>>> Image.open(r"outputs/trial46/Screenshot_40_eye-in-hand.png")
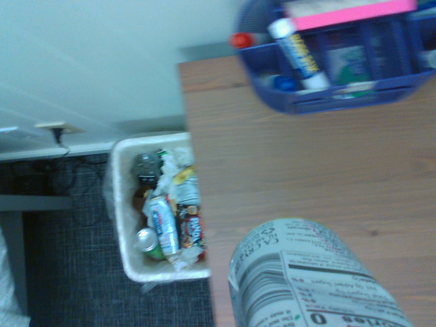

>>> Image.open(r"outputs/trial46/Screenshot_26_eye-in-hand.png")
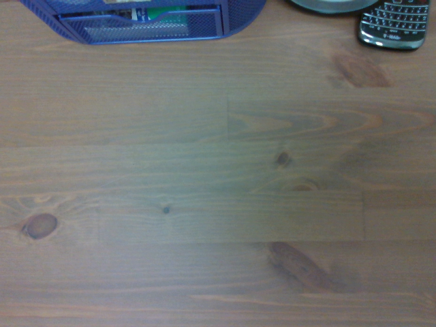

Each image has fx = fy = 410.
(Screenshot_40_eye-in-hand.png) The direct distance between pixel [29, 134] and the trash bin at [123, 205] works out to 376 mm.
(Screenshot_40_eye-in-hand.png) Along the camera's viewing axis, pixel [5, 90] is 820 mm out.
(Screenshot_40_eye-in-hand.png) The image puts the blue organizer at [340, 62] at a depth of 517 mm.
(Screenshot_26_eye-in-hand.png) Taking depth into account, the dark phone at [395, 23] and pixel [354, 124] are 94 mm apart.
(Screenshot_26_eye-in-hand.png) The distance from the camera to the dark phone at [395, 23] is 369 mm.
